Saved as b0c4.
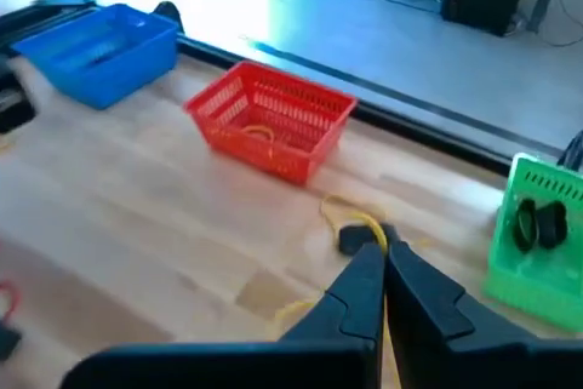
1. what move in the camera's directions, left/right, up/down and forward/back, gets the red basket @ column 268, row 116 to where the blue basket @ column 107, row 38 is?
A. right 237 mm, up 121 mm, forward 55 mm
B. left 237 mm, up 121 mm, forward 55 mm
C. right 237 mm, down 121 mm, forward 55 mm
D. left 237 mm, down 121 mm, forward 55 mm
B. left 237 mm, up 121 mm, forward 55 mm
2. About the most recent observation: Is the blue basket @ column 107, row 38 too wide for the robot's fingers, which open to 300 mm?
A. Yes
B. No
B. No
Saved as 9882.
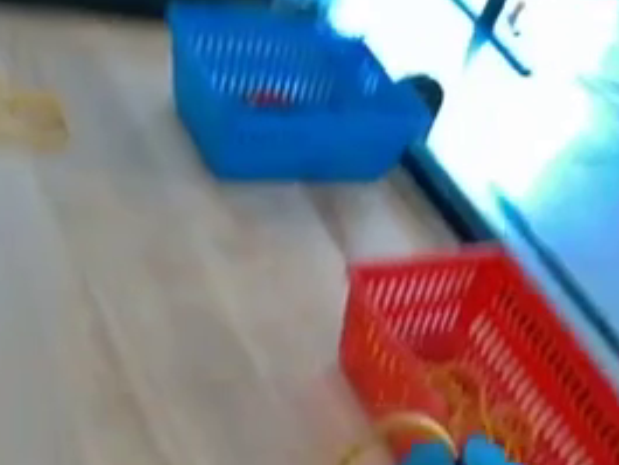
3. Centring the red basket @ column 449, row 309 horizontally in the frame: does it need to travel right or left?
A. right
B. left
B. left
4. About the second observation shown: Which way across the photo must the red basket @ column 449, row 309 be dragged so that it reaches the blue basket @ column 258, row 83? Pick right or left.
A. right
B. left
B. left
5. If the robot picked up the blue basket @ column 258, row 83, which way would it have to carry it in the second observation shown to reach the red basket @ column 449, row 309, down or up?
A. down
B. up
A. down
